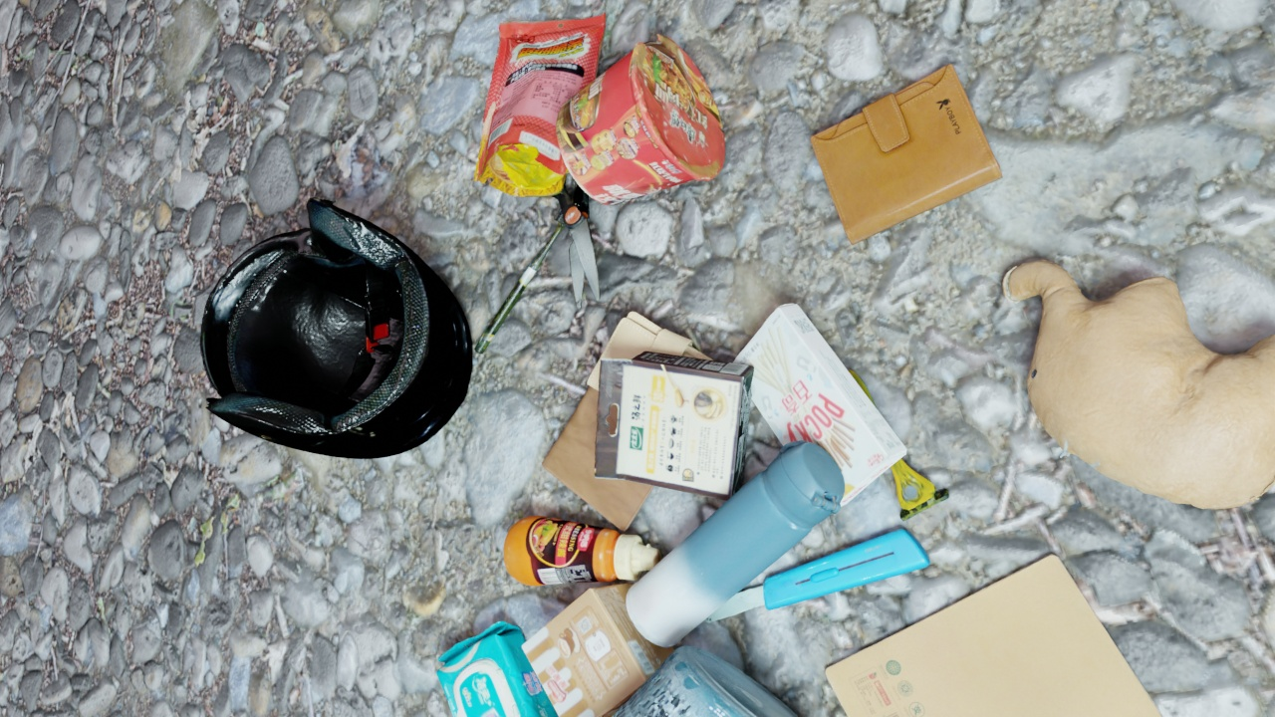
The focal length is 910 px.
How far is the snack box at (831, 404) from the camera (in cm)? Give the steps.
Edge pixels: (757, 330), (872, 482)
Real span ≈ 15.9 cm
Span in the image = sqrt((872 - 757)^2 + (482 - 330)^2) = 191 px
Depth = focal length * real span / span in the image = 910 * 15.9 / 191 = 75.8 cm
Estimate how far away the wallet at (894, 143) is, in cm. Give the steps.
Edge pixels: (827, 188), (977, 120)
Real span ≈ 13.8 cm
Span in the image = sqrt((977 - 827)^2 + (188 - 120)^2) = 165 px
Depth = focal length * real span / span in the image = 910 * 13.8 / 165 = 76.1 cm
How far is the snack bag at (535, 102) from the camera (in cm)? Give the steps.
Edge pixels: (554, 20), (521, 196)
Real span ≈ 18.2 cm
Span in the image = sqrt((554 - 521)^2 + (196 - 20)^2) = 179 px
Depth = focal length * real span / span in the image = 910 * 18.2 / 179 = 92.5 cm
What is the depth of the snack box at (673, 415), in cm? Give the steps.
Edge pixels: (597, 424), (747, 424)
Real span ≈ 13.1 cm
Span in the image = 747 - 597 = 150 px
Depth = focal length * real span / span in the image = 910 * 13.1 / 150 = 79.5 cm
